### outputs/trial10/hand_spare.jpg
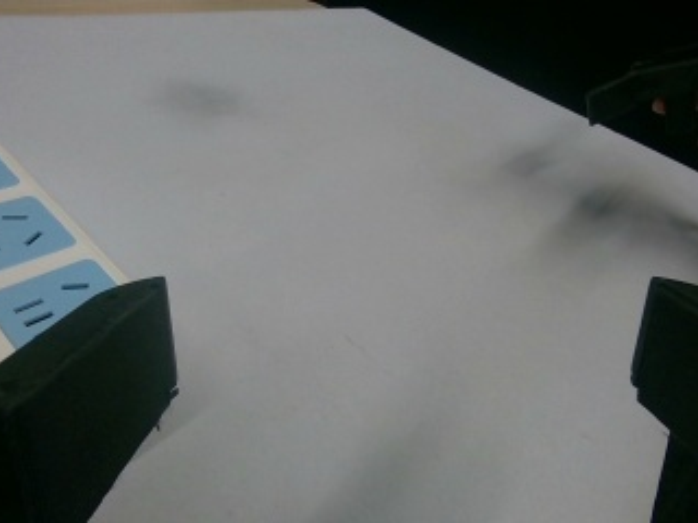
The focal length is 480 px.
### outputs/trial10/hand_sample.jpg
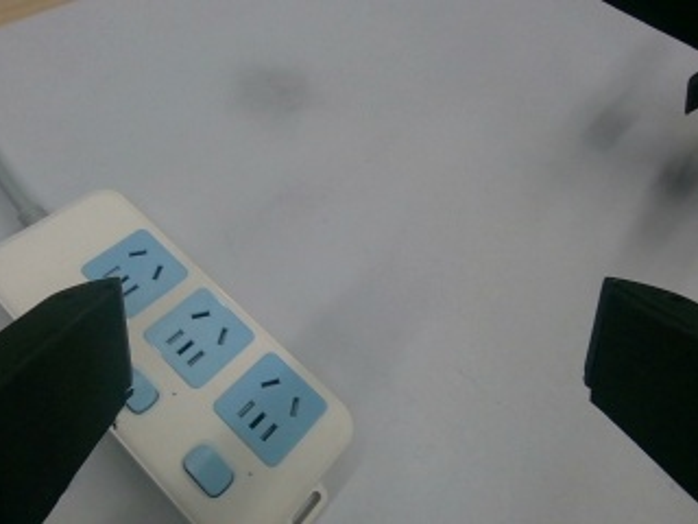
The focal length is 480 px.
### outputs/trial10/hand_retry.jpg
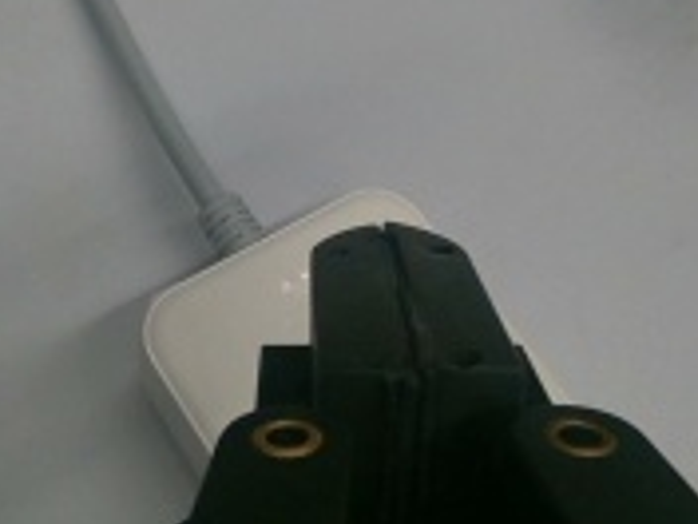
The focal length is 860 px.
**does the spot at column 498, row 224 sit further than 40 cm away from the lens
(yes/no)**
no

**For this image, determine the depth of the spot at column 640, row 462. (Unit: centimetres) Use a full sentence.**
The spot at column 640, row 462 lies at roughly 7.2 cm from the camera.

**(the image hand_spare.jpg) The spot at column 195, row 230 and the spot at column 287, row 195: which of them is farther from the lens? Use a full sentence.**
For the spot at column 195, row 230 versus the spot at column 287, row 195, the deeper object is the spot at column 287, row 195.

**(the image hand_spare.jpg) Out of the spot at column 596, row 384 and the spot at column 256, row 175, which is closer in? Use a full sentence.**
Between the spot at column 596, row 384 and the spot at column 256, row 175, the one more in the foreground is the spot at column 596, row 384.

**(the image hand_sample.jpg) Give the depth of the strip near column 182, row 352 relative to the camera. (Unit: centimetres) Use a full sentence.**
The strip near column 182, row 352 lies at roughly 18.9 cm from the camera.

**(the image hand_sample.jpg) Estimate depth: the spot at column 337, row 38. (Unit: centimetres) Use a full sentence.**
Along the camera's viewing axis, the spot at column 337, row 38 is 37.6 cm out.

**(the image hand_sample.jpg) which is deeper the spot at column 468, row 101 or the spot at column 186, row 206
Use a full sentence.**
Depth comparison of the spot at column 468, row 101 and the spot at column 186, row 206: the farther is the spot at column 468, row 101.

